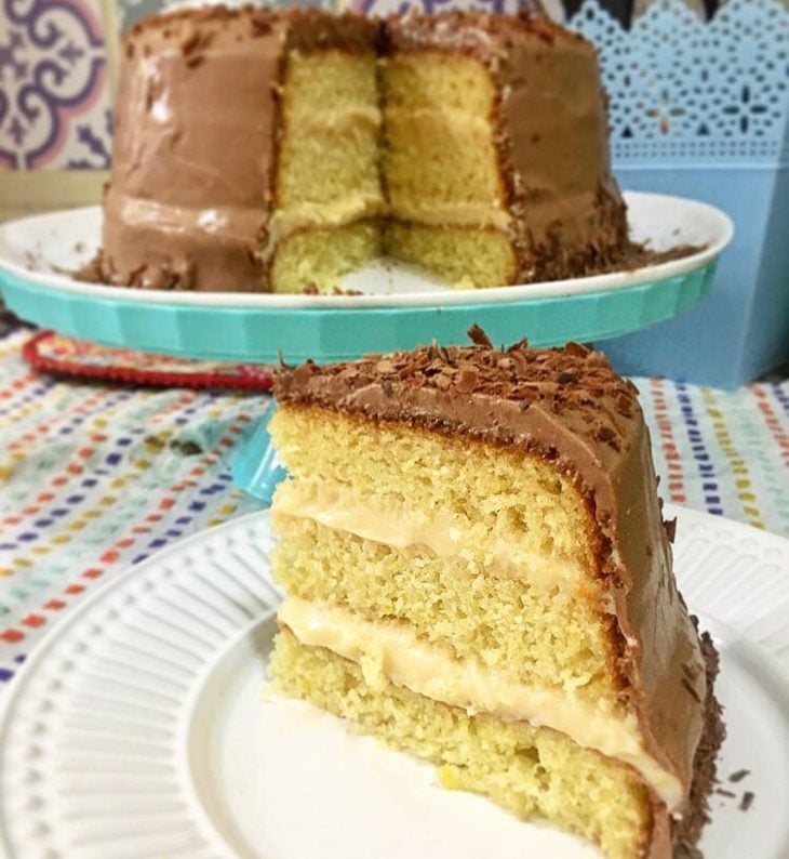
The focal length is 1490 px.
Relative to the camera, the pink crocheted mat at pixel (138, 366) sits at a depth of 65.9 cm.
